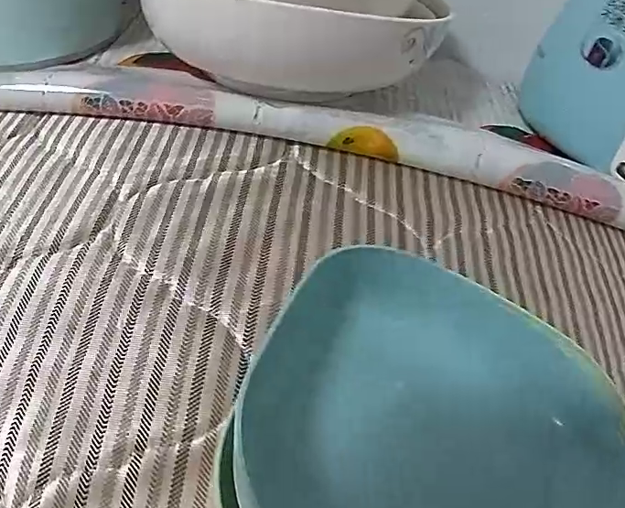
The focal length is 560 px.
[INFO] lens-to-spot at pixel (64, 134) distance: 29.3 cm
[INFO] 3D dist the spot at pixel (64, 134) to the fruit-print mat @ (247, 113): 10.3 cm
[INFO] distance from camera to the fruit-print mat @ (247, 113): 29.8 cm
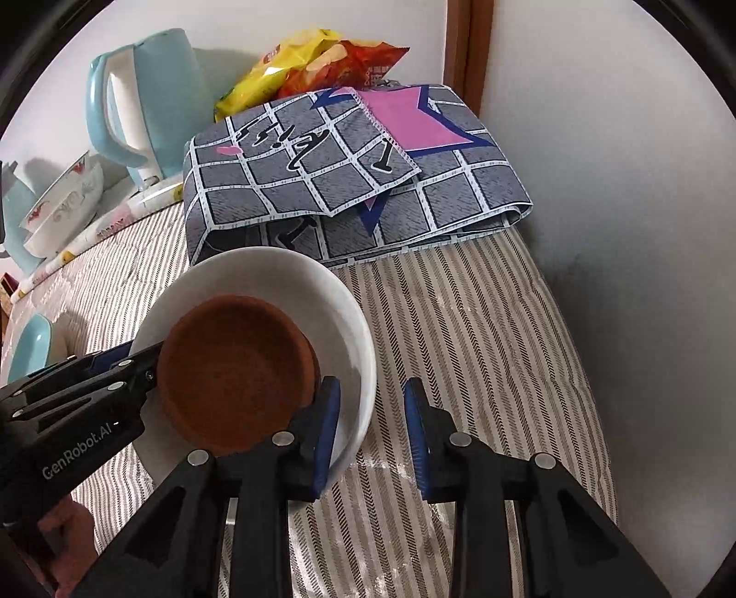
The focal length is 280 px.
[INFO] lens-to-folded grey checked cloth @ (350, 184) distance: 18.7 cm
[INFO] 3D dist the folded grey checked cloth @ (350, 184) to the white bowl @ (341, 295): 11.1 cm
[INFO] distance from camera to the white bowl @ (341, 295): 11.5 cm
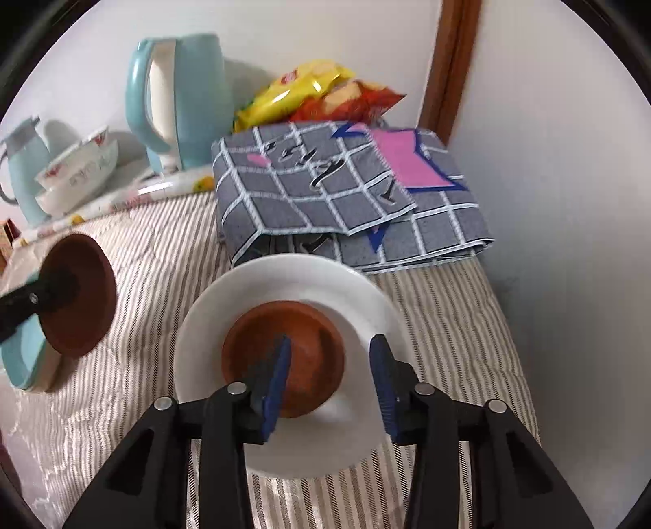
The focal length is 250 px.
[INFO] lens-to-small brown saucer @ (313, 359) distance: 14.3 cm
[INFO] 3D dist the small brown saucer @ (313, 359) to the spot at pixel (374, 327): 4.1 cm
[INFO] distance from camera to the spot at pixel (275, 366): 9.1 cm
